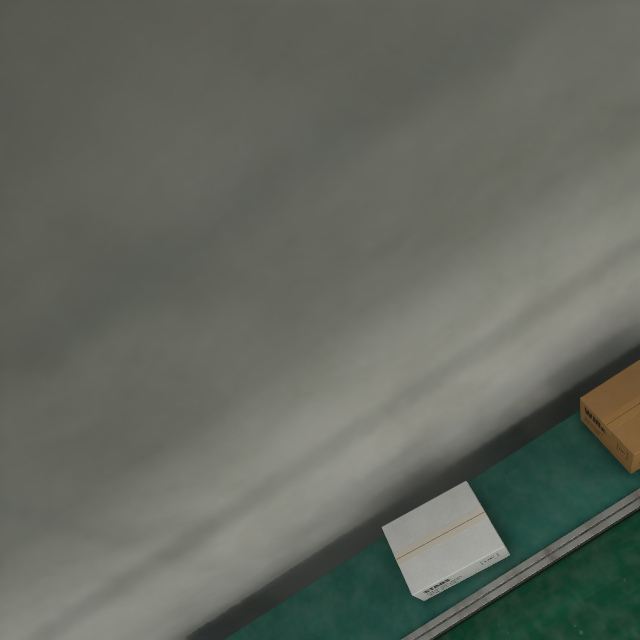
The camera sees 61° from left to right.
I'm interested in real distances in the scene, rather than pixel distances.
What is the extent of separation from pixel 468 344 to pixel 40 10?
1377 mm

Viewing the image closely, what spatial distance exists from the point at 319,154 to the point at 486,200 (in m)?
0.481

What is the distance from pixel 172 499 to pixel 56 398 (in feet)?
1.924

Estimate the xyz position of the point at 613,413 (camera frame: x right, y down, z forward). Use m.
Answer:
(0.956, 0.304, 1.765)

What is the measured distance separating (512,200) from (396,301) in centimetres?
37.2

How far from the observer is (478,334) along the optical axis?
1676 mm

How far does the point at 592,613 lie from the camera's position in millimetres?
1679

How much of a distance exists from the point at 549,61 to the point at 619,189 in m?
0.553

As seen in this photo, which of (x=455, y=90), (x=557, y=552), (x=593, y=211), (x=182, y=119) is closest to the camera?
(x=182, y=119)

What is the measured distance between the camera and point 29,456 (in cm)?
121.8

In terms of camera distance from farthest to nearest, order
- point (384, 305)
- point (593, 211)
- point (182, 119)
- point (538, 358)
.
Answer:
point (538, 358)
point (593, 211)
point (384, 305)
point (182, 119)

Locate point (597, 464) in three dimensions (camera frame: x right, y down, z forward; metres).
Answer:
(0.967, 0.503, 1.888)

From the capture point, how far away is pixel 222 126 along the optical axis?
35.02 inches

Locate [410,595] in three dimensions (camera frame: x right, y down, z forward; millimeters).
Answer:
(318, 967, 1903)

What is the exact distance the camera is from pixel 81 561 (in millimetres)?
1603

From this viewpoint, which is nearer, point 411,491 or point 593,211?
point 593,211

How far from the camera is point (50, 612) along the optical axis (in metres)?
1.730

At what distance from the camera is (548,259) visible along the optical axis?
155.7 cm

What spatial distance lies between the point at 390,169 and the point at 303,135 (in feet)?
0.718

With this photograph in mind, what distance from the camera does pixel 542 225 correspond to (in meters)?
1.435

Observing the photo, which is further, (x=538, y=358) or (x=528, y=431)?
(x=528, y=431)

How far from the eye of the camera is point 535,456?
1.980 m

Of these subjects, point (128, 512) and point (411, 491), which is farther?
point (411, 491)
